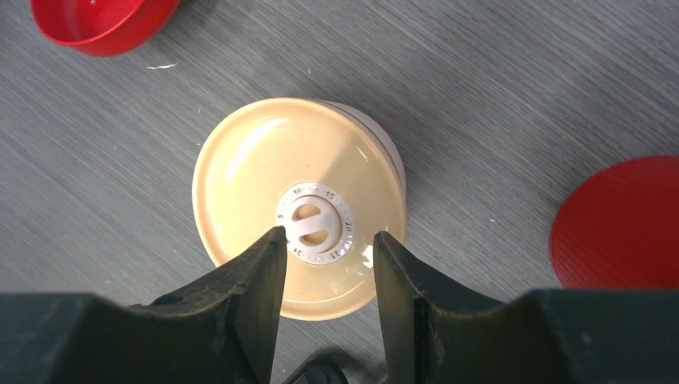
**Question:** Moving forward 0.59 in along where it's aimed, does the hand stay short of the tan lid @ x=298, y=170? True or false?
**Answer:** True.

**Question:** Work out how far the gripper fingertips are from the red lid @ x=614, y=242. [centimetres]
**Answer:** 13.1 cm.

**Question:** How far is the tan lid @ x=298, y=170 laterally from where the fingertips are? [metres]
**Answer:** Left: 0.015 m.

